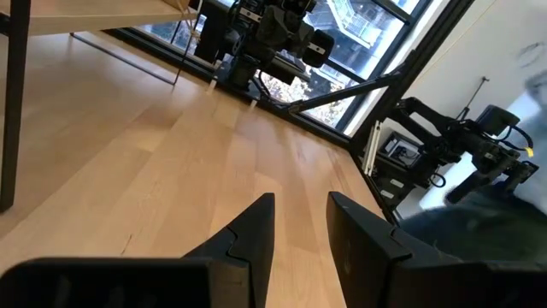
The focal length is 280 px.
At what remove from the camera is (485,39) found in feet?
8.325

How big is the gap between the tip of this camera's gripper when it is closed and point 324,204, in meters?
0.357

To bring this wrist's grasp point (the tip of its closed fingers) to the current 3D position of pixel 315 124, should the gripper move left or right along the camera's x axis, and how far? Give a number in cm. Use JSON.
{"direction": "right", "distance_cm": 9.8}

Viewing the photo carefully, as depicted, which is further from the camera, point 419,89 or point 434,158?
point 419,89

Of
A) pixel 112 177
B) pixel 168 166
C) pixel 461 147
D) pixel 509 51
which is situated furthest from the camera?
pixel 509 51

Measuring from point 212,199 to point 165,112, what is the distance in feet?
0.652

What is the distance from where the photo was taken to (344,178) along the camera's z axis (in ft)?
1.942

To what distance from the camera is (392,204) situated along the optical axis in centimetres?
82.5

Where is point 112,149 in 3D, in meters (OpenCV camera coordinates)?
(-0.187, -0.009, 0.314)

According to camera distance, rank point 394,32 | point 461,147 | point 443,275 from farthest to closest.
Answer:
point 394,32, point 461,147, point 443,275

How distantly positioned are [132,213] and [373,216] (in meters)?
0.242

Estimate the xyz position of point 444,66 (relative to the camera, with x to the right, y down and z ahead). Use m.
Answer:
(1.651, -0.892, 2.693)

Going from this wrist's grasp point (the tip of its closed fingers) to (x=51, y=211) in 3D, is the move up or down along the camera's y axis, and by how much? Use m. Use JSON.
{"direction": "down", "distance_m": 0.025}

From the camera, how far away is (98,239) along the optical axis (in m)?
0.220

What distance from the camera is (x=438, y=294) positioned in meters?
0.045

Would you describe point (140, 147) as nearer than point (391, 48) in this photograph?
Yes

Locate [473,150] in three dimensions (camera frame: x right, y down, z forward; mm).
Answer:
(493, -18, 686)

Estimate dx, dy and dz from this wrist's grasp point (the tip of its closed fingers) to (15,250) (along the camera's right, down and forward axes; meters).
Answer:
(-0.186, 0.044, 0.076)

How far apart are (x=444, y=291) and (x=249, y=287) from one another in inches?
1.38

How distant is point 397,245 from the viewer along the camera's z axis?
2.54 inches

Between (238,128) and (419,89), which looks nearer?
(238,128)

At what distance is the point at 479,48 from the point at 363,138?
2.667 meters

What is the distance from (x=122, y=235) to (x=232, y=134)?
0.947 feet

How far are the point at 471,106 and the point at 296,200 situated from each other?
3153 mm

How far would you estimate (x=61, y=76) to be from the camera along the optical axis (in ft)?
1.262

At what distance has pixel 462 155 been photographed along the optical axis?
0.768m

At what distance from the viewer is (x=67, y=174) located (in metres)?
0.256
